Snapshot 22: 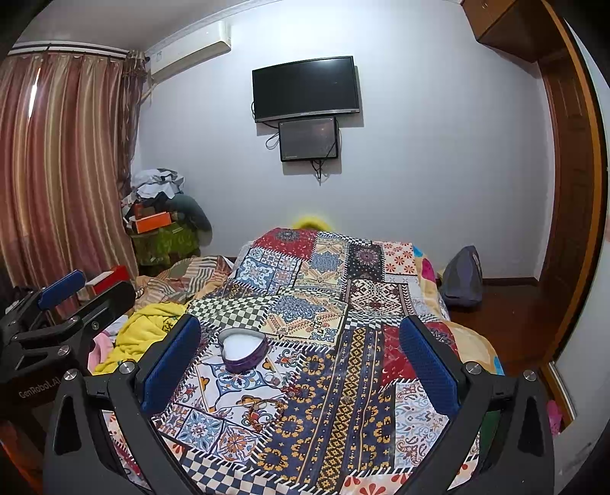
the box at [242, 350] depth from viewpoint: 0.4 m
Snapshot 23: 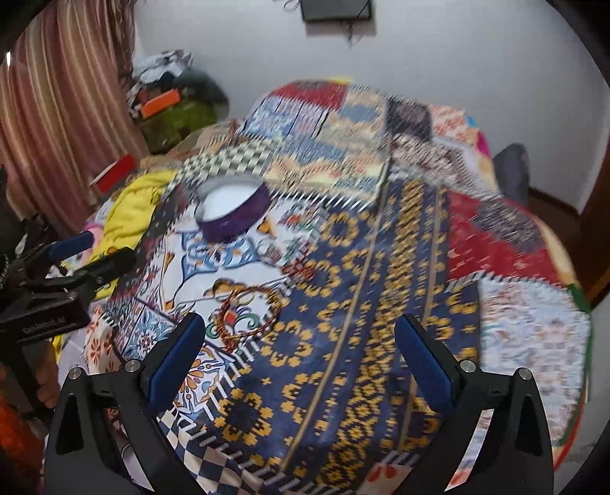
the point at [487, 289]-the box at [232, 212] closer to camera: the point at [487, 289]
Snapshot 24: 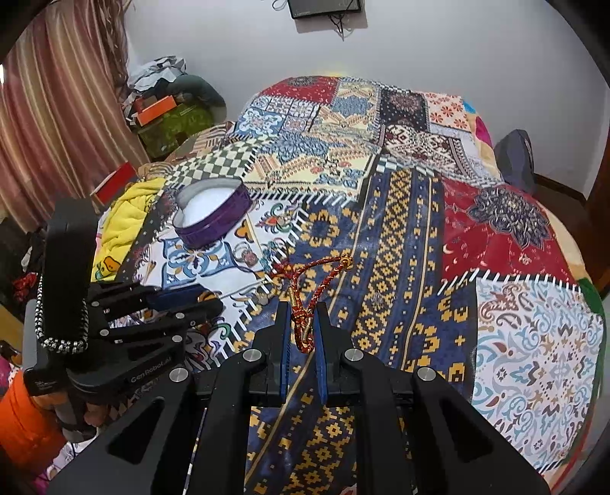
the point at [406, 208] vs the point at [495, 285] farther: the point at [406, 208]
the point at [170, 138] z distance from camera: 1.3 m
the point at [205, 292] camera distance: 0.2 m
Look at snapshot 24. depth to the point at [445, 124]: 0.5 m
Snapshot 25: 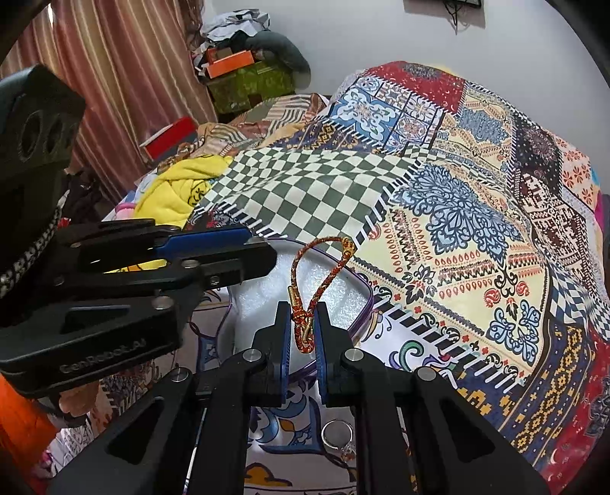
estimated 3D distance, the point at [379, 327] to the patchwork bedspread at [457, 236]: 0.1 m
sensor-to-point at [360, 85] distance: 0.4 m
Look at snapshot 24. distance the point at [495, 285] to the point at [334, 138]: 0.4 m
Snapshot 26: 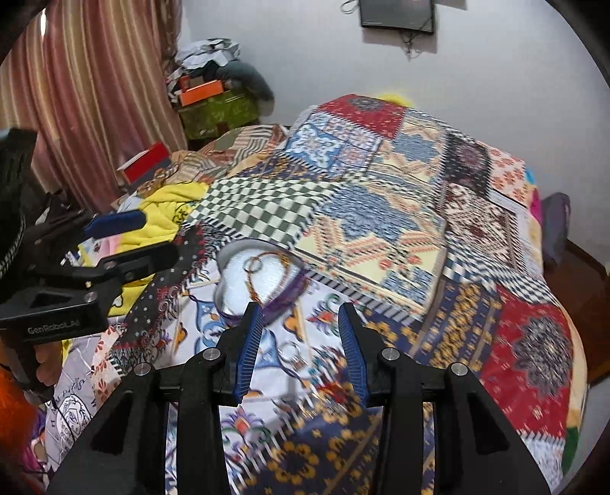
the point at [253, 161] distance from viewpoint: 0.6 m
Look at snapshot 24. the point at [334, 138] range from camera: 0.4 m
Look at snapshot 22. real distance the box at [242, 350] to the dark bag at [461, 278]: 1.5 m
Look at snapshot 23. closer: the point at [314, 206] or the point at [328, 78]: the point at [314, 206]
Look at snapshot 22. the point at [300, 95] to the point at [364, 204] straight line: 0.9 m
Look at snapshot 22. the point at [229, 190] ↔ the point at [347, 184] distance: 0.9 m
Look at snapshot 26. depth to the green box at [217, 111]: 1.3 m
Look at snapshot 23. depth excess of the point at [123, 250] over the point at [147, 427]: 0.1 m
